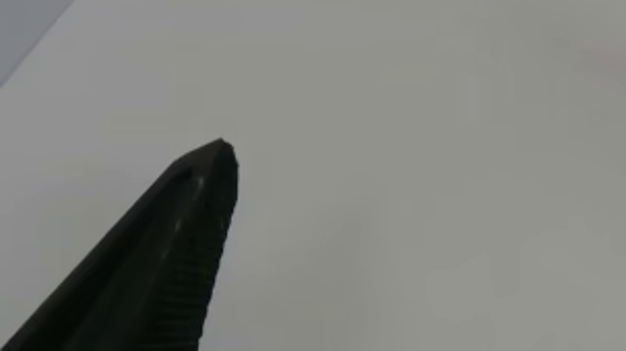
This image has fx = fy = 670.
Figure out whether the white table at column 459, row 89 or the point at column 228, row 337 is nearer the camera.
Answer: The point at column 228, row 337 is closer.
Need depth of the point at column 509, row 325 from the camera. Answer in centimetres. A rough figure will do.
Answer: It's about 26 cm away.
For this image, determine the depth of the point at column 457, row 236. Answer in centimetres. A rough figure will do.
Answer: Approximately 30 cm.
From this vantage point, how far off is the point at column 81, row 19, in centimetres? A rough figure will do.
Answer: It's 50 cm away.
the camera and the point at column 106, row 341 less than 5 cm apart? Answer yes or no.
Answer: No.
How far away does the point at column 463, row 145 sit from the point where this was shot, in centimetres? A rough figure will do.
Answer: It's roughly 35 cm from the lens.
